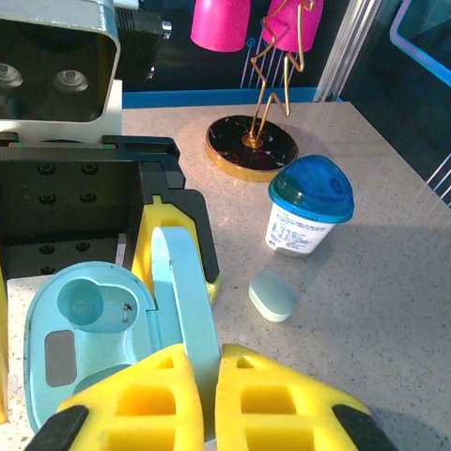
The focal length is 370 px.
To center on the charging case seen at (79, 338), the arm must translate left.
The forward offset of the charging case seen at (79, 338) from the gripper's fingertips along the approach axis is 0.6 inches.
